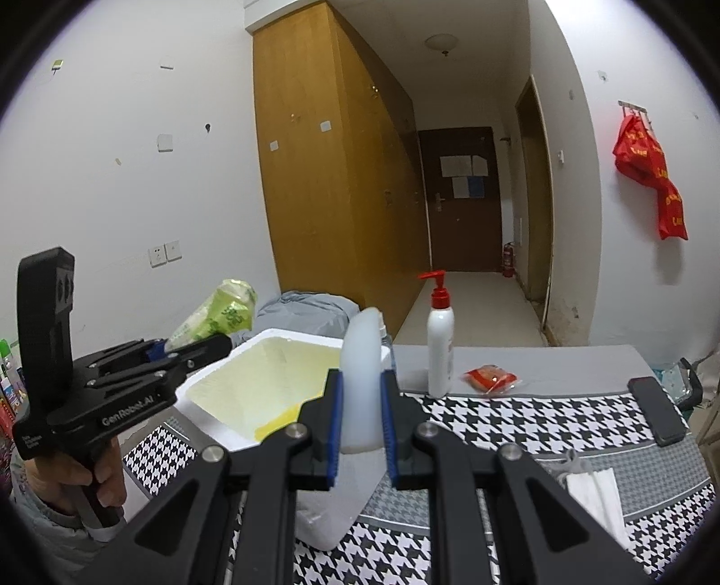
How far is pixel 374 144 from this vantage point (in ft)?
5.560

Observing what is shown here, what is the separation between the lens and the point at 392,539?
0.678 ft

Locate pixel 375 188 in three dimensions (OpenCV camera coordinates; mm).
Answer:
(102, -786, 1731)

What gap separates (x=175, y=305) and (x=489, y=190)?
366.6 centimetres

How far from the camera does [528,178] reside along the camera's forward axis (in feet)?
6.812

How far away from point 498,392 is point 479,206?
140.05 inches

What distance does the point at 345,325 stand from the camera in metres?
1.464

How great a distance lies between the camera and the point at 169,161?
0.919 meters

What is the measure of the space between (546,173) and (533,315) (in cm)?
135.6

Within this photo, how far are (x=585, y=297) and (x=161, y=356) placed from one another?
1.645 m

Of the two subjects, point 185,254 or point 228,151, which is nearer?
point 185,254

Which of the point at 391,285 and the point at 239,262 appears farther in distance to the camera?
the point at 391,285

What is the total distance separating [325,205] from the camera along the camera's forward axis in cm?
144.9

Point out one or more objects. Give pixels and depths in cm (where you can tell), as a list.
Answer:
- houndstooth cloth (517,423): 32.7 cm
- black phone (657,409)
- red snack packet (493,377): 40.1 cm
- red-pump lotion bottle (440,342): 38.0 cm

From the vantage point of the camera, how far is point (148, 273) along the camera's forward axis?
3.005ft

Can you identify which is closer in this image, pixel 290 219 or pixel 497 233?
pixel 290 219

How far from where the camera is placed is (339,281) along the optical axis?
1597mm

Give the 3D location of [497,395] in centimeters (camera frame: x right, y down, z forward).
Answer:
(22.1, 14.4, 39.0)
